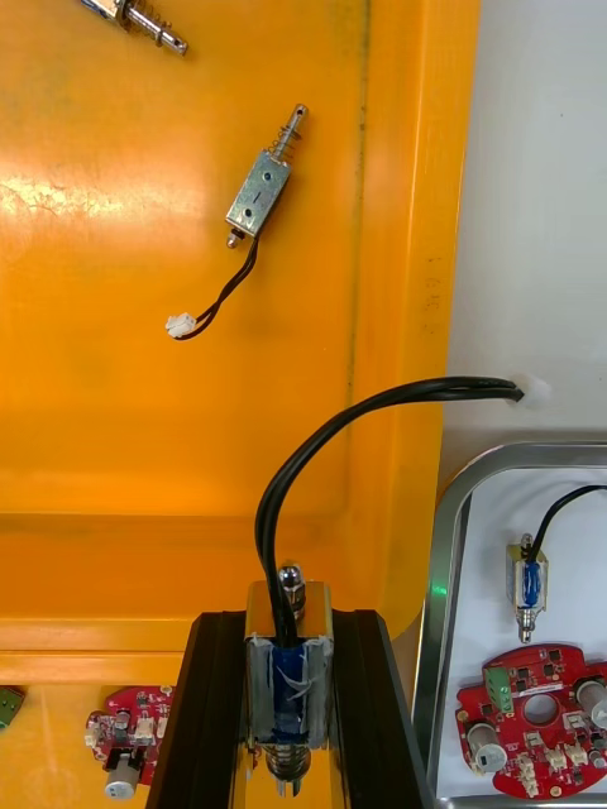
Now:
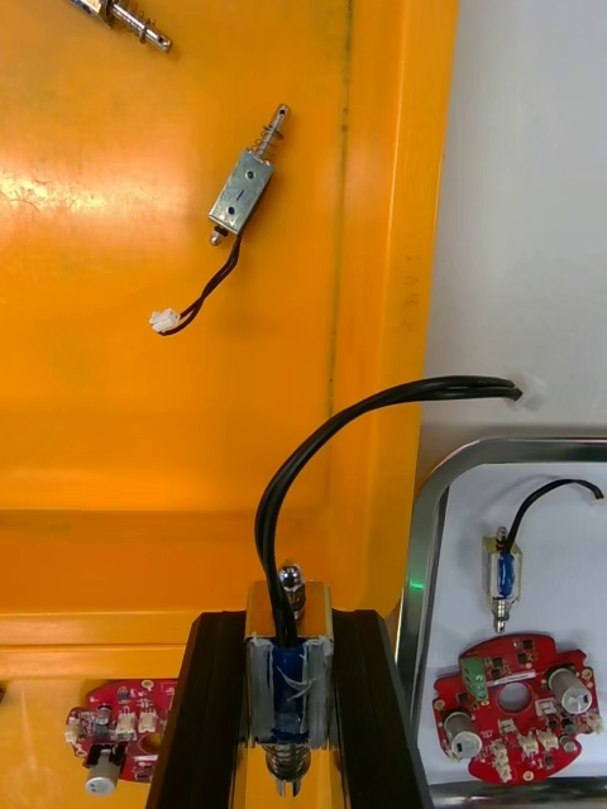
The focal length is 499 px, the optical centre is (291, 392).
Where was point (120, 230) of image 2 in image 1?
[137, 234]
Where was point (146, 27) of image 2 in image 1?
[161, 30]
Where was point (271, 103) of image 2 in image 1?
[288, 103]
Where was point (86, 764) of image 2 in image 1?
[106, 767]
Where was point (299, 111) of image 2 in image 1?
[316, 111]
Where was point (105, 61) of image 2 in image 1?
[122, 65]
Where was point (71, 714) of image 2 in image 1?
[90, 718]
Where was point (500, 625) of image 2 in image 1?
[525, 635]
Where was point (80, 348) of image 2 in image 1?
[98, 352]
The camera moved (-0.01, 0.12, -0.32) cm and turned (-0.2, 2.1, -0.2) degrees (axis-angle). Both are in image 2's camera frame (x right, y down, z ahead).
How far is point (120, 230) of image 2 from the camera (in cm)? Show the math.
Same point in image 1: (137, 234)
Lens distortion: small
Without the rotation = (137, 234) rotated by (0.2, -2.1, 0.2) degrees = (117, 230)
Disparity in x = 117 - 120 = -3 px, too small to triangulate
Estimated depth: about 20.7 cm
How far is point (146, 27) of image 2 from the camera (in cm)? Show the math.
Same point in image 1: (161, 30)
Lens distortion: too large to triangulate
Estimated depth: about 17.9 cm
